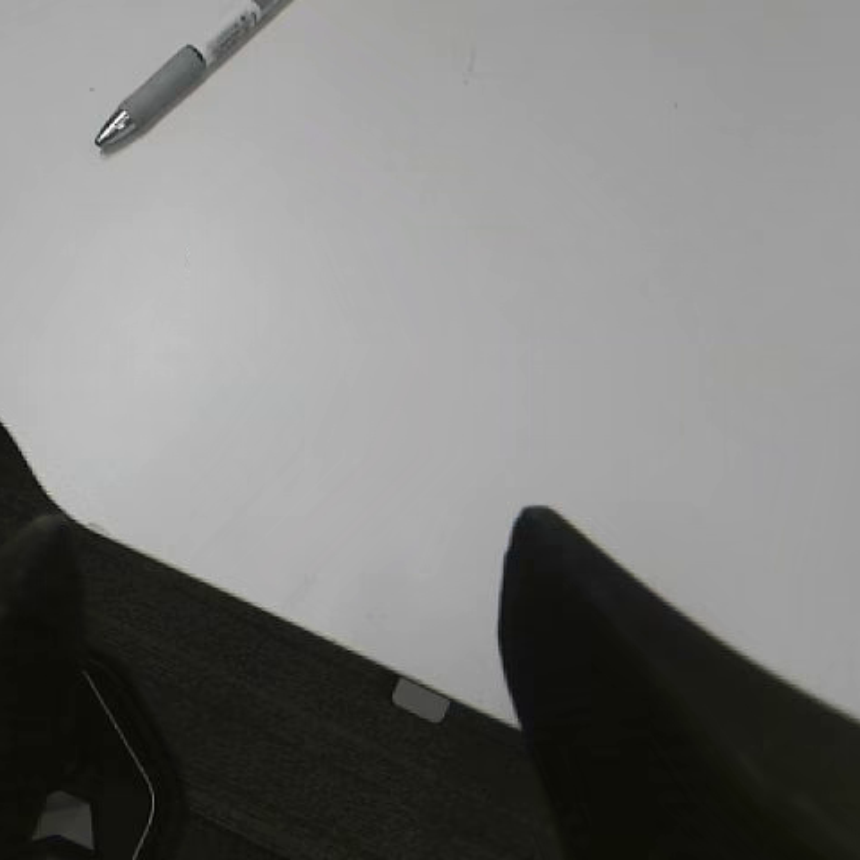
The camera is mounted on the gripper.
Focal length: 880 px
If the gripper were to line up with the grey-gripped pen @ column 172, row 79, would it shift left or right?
left
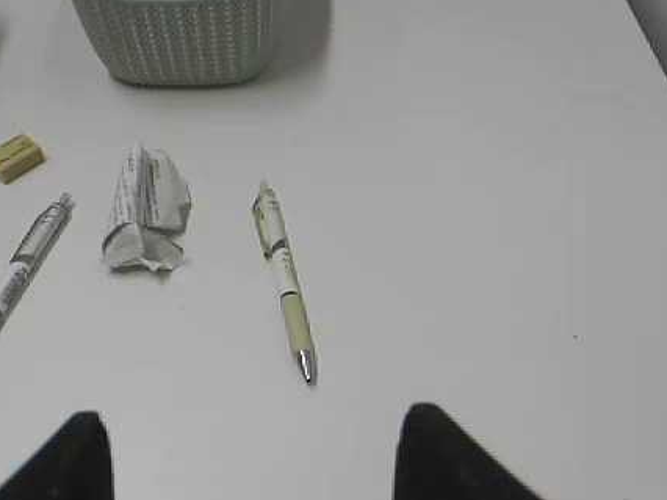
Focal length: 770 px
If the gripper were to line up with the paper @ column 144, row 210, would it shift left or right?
left
